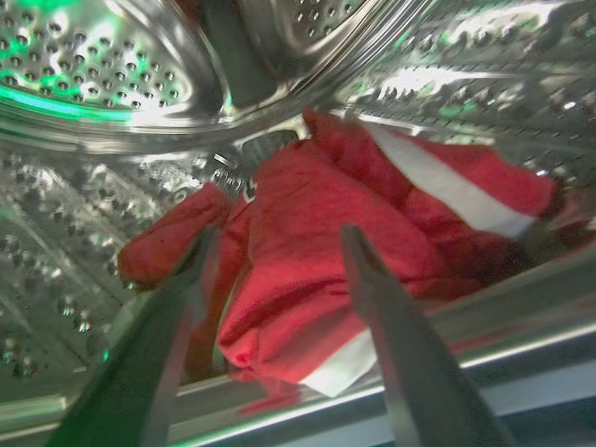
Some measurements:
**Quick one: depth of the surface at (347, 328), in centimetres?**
Approx. 14.4 centimetres

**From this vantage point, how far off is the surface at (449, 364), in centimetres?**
Approx. 6.2 centimetres

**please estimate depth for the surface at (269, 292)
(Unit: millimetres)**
Approx. 162 millimetres

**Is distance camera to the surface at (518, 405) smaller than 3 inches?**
No

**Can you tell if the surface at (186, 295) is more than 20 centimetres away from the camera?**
No

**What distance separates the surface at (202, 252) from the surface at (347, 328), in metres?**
Approx. 0.082 metres

